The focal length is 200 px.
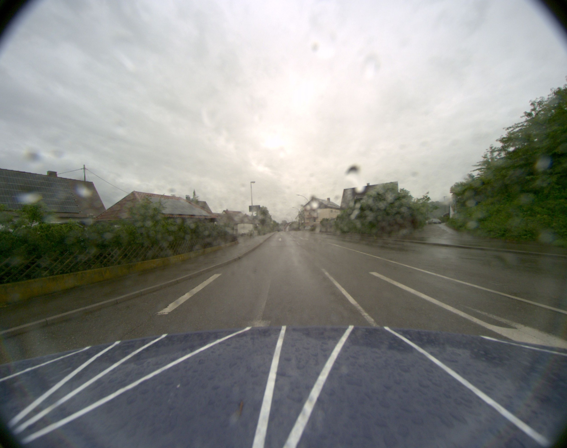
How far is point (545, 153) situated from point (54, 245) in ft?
69.1

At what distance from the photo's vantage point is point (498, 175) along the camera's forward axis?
47.3 ft

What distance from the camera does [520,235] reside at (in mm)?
10913

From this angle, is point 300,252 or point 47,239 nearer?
point 47,239

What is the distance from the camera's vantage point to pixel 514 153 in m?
12.5

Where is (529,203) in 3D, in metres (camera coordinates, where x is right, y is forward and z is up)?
(14.86, 12.06, 1.36)

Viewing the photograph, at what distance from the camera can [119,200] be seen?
17.5 metres

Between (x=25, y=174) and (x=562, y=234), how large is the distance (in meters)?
41.7

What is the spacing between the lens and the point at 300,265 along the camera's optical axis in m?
8.08

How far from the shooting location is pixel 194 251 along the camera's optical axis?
9.97 m

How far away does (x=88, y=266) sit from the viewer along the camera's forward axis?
5.73m

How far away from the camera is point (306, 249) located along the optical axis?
529 inches

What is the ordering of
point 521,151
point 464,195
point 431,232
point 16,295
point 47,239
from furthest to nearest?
1. point 464,195
2. point 431,232
3. point 521,151
4. point 47,239
5. point 16,295

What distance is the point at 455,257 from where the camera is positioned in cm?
873

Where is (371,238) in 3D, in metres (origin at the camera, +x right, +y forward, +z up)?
(8.42, 19.18, -1.15)

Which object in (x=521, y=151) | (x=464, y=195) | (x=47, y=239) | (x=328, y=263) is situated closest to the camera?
(x=47, y=239)

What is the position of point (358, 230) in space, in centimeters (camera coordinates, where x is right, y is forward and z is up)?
(926, 2491, -48)

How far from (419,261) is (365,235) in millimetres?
15600

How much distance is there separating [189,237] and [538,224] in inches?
711

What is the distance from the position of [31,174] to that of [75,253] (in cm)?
2687

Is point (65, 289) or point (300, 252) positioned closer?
point (65, 289)

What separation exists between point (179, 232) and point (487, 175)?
2551 cm

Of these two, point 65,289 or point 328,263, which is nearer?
point 65,289
